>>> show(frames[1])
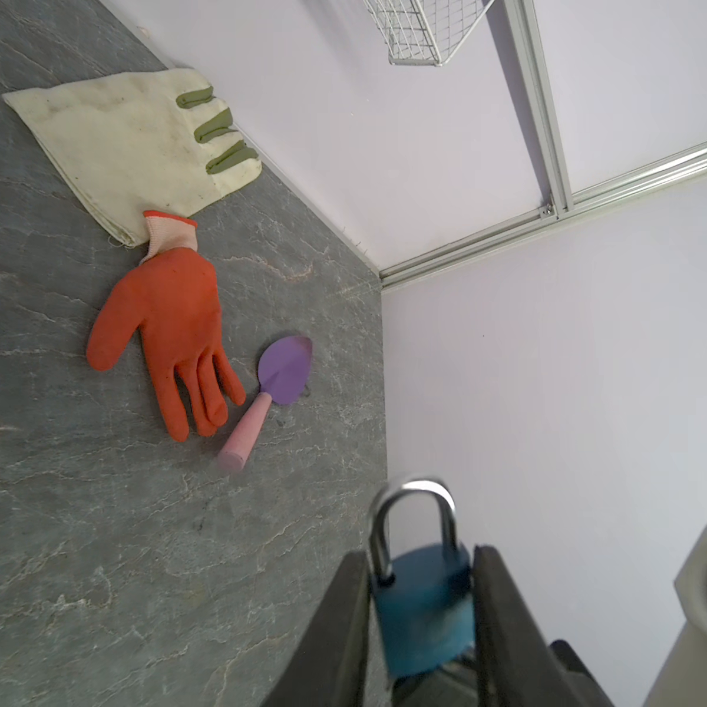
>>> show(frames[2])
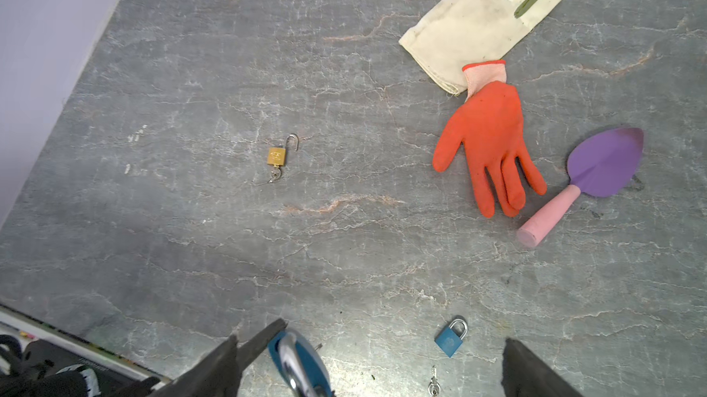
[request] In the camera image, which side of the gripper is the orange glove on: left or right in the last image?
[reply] right
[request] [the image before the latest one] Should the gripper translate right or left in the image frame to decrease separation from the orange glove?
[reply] left
